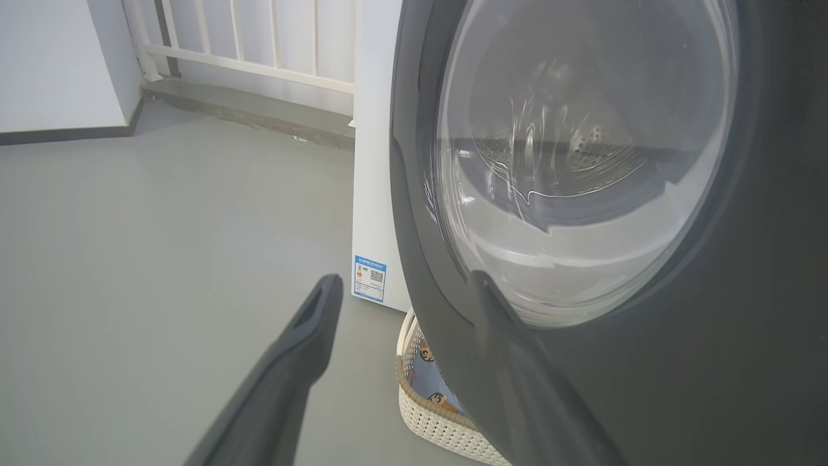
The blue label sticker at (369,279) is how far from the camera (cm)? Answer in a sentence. The distance from the camera to the blue label sticker at (369,279) is 63.0 cm.
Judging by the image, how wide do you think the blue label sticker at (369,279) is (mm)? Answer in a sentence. Side to side, the width of the blue label sticker at (369,279) is about 67 mm.
